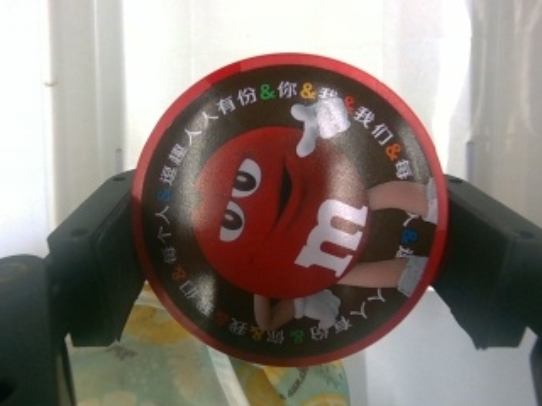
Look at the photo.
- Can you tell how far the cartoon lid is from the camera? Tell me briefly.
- I'd estimate 8.0 cm.
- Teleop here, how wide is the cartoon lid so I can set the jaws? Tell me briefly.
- I'd estimate 6.9 cm.
